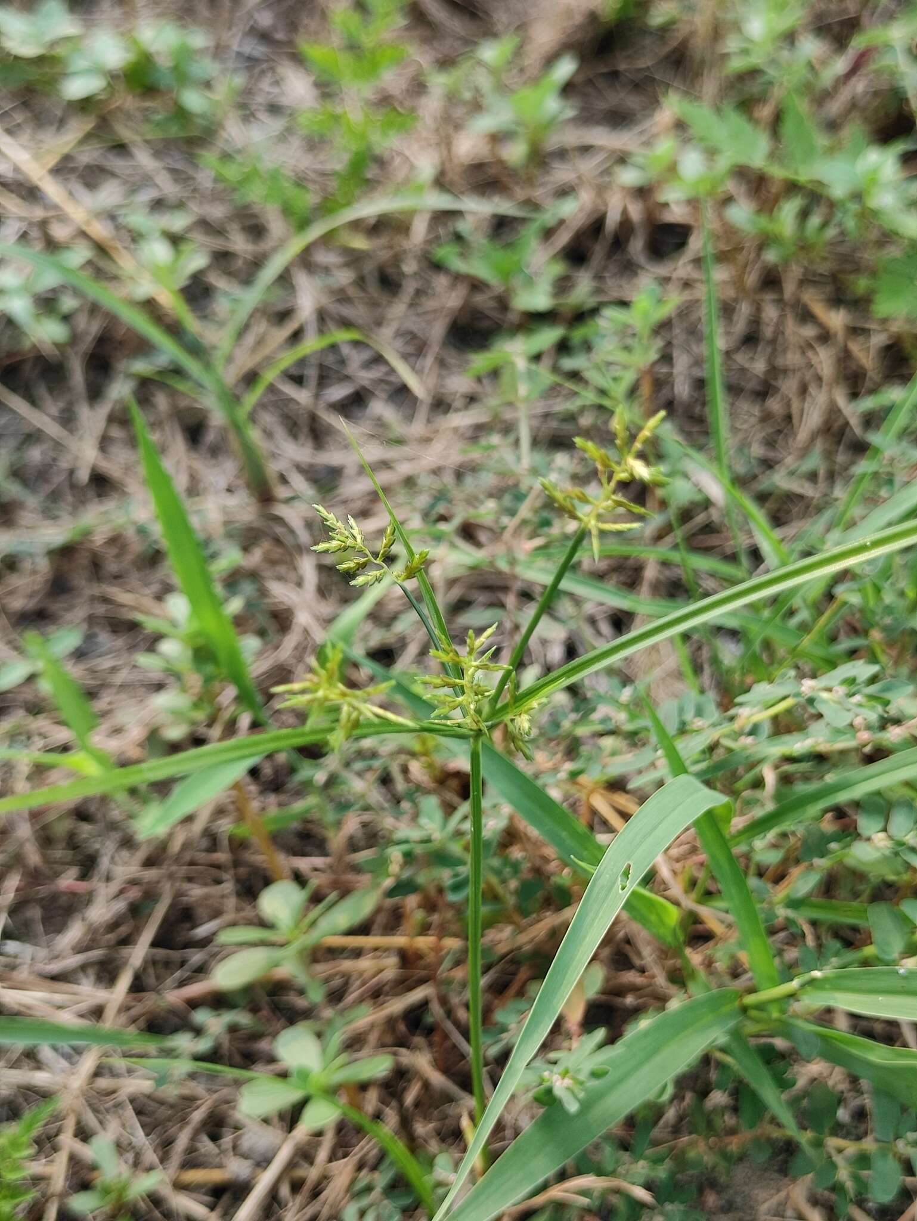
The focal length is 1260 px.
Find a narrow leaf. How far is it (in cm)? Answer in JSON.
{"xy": [191, 796], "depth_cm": 27.2}
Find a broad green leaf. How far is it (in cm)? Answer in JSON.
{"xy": [194, 572], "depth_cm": 31.8}
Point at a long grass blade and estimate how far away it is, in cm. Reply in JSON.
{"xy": [716, 371], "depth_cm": 30.6}
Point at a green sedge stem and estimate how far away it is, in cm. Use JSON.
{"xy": [475, 928], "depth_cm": 24.6}
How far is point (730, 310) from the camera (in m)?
0.429
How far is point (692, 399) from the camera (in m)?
0.415
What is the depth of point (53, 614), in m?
0.410
